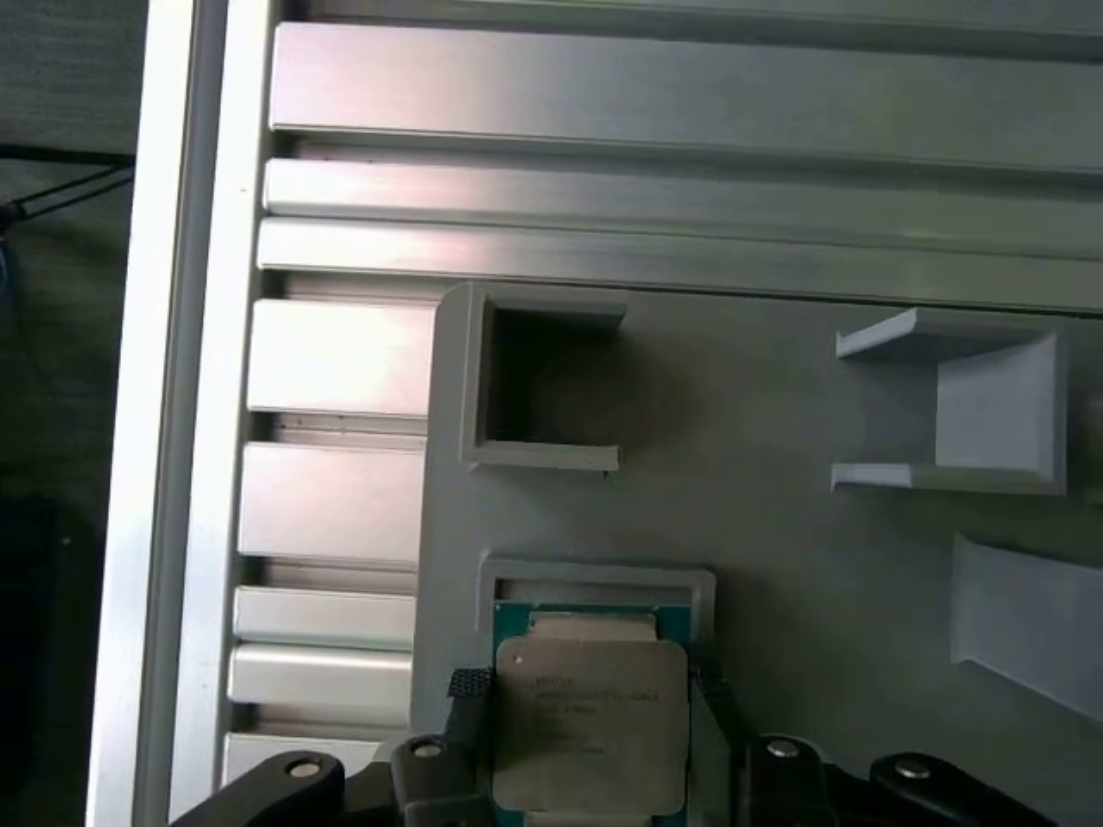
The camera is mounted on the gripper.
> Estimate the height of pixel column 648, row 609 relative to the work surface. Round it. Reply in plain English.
Relative to the work surface, the height of pixel column 648, row 609 is 2 centimeters.
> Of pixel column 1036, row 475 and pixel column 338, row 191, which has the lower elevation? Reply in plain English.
The one that's lower is pixel column 338, row 191.
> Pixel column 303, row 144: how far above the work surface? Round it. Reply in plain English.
Relative to the work surface, the height of pixel column 303, row 144 is 0 centimeters.
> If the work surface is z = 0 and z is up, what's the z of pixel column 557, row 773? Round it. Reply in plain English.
Measured up from the work surface, pixel column 557, row 773 is at 4 centimeters.
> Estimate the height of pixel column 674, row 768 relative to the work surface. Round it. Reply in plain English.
Measured up from the work surface, pixel column 674, row 768 is at 4 centimeters.
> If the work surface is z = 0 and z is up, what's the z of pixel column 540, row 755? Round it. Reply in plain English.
Relative to the work surface, the height of pixel column 540, row 755 is 4 centimeters.
